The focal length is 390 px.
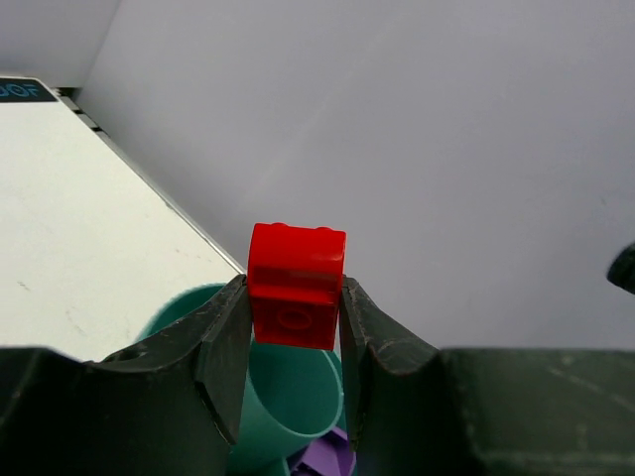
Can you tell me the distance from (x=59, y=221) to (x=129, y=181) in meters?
0.100

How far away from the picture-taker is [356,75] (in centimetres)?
37.2

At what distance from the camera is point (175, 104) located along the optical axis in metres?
0.439

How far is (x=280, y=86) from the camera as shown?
1.305 feet

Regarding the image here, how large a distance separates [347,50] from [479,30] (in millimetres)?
116

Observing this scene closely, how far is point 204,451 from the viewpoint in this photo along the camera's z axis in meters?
0.081

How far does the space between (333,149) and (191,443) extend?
1.170ft

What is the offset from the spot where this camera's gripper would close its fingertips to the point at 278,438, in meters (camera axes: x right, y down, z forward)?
(-0.009, 0.073, 0.027)

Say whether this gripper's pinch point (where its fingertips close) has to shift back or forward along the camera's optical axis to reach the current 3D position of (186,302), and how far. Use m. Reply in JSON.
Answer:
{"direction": "forward", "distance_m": 0.077}

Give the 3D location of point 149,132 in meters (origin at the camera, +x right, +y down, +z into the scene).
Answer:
(-0.190, -0.129, 0.458)

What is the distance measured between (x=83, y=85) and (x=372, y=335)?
52.3 centimetres

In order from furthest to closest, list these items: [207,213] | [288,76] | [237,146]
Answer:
[207,213] → [237,146] → [288,76]

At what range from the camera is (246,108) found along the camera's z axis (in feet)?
1.365

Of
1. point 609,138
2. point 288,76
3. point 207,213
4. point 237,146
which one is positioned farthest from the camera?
point 207,213

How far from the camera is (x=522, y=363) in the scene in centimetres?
3.3

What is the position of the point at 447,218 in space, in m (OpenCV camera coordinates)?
(0.137, -0.023, 0.388)

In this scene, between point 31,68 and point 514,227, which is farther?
point 31,68

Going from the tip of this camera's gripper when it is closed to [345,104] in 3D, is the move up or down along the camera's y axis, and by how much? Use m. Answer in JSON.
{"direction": "up", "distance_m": 0.152}

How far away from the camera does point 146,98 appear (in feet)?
1.470

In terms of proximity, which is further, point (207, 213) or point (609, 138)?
point (207, 213)

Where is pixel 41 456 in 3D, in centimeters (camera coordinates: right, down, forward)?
(-2.6, 2.1, 3.8)

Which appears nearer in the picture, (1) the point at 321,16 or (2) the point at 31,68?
(1) the point at 321,16

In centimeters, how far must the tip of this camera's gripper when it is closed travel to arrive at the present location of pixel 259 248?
2.7

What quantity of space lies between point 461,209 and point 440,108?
99mm

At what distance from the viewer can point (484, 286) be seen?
397mm

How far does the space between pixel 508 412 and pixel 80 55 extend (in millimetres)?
538

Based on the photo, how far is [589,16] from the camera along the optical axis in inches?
12.07
